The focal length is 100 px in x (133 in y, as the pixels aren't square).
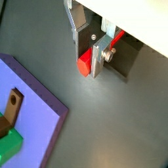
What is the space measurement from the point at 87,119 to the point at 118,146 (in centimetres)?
8.9

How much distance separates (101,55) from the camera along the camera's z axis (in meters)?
0.118

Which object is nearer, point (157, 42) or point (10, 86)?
point (157, 42)

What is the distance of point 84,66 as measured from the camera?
0.485 ft

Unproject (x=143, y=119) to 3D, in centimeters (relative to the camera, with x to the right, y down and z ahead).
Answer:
(13.7, 5.8, 22.8)

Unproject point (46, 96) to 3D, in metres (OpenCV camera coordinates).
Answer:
(-0.089, 0.023, 0.257)

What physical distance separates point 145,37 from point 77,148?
0.266 m

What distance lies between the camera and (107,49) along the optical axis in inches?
4.58

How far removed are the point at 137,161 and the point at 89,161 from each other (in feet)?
0.378

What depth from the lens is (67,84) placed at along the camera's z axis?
27.5cm

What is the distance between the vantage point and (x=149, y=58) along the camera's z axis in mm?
218

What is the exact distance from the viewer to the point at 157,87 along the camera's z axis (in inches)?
8.54

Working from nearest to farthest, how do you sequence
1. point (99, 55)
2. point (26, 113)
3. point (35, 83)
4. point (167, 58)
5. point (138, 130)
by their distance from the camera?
point (99, 55)
point (167, 58)
point (138, 130)
point (26, 113)
point (35, 83)

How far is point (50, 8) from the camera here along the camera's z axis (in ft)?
0.910

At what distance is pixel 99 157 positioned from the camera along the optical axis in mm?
261

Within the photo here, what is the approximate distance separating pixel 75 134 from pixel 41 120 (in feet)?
0.313

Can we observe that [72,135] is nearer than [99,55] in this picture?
No
